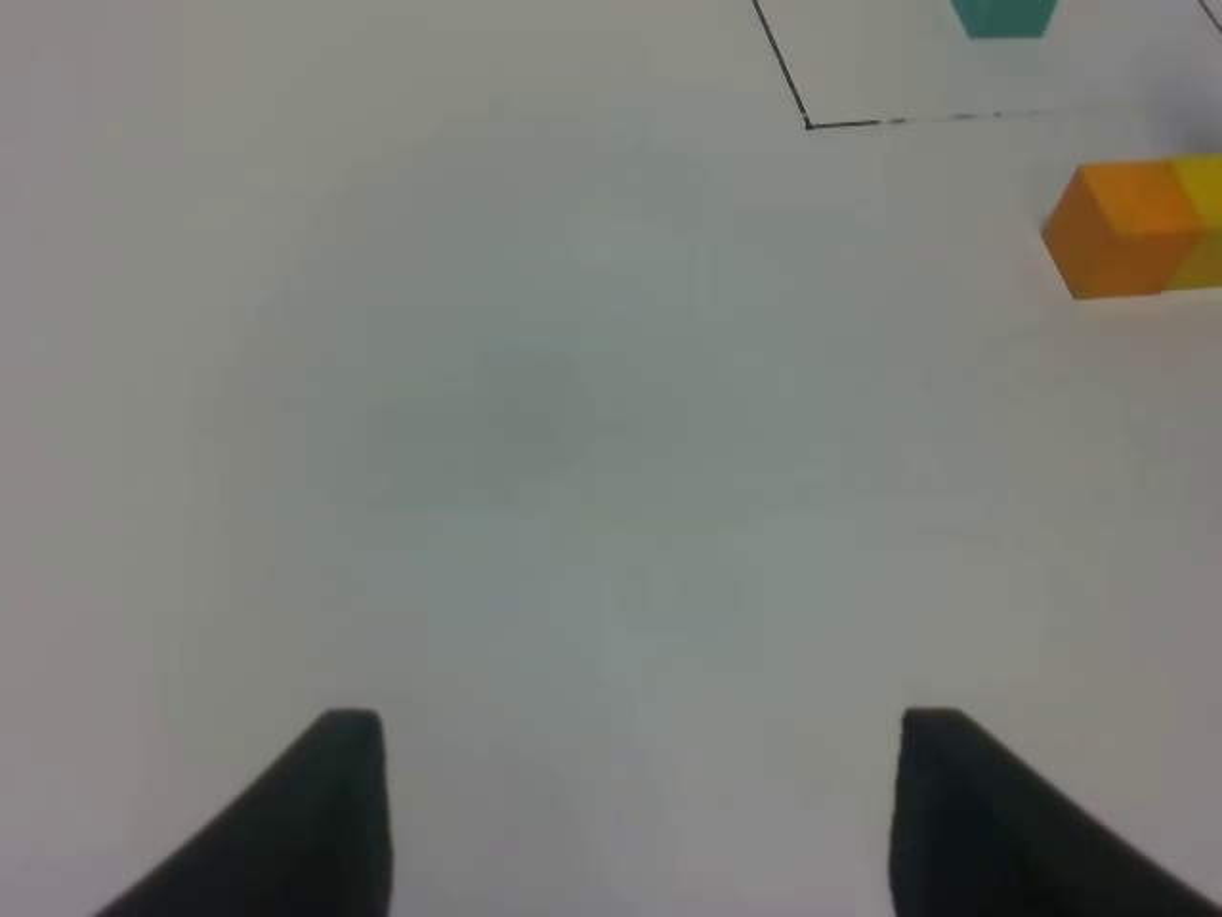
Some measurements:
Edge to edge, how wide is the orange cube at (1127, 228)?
6.3 cm

